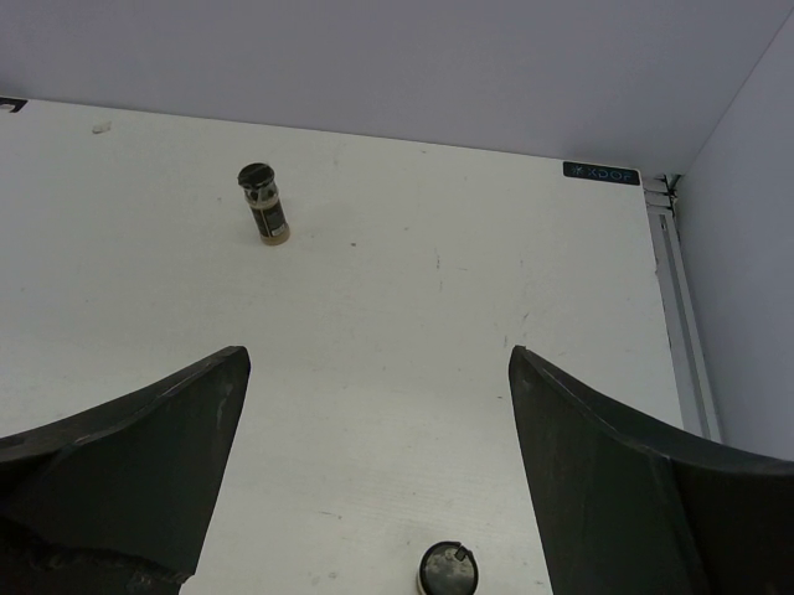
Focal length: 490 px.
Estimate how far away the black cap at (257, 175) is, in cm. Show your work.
Actual size: about 4.0 cm
Edges: (238, 175), (273, 175)
Size in the image = 273 - 238 = 35 px
Depth = focal length * actual size / size in the image = 490 * 4.0 / 35 = 56.0 cm
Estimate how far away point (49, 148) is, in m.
0.728
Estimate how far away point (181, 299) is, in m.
0.582
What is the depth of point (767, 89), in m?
0.546
